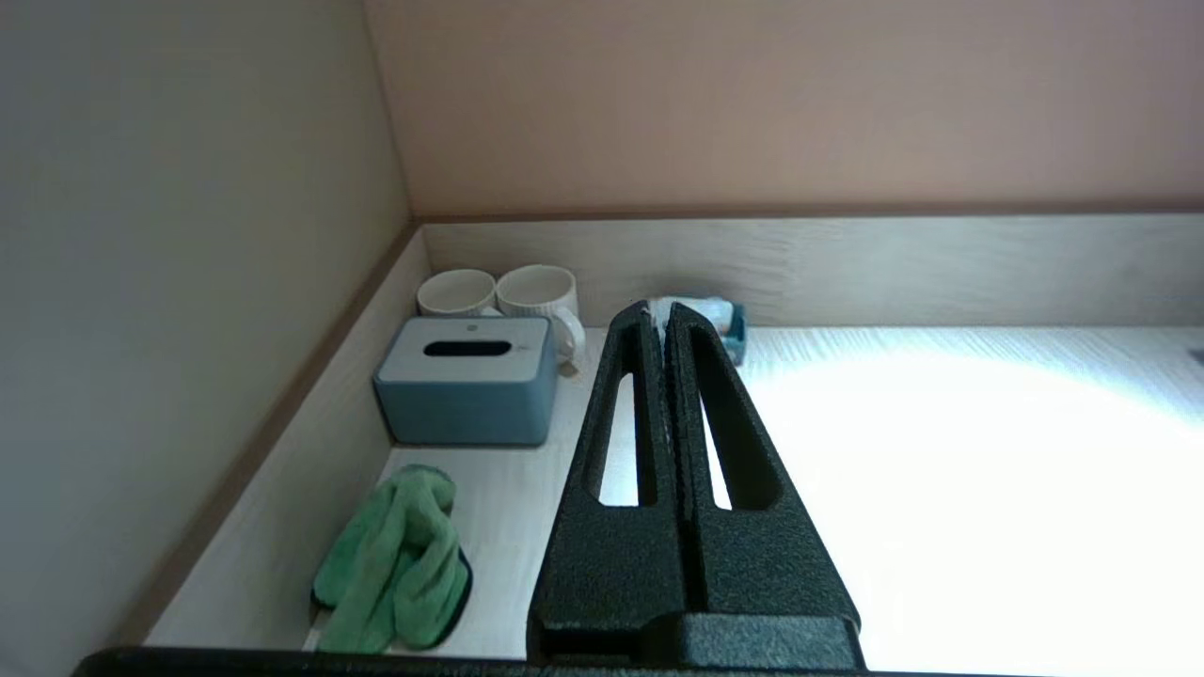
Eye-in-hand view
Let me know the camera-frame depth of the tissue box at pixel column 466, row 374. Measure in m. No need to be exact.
0.58 m.
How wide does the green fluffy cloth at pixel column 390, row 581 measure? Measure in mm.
114 mm.
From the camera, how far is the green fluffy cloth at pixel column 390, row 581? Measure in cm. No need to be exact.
46 cm.
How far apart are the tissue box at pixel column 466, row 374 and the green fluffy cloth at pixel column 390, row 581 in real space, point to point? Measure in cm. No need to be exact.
19 cm.
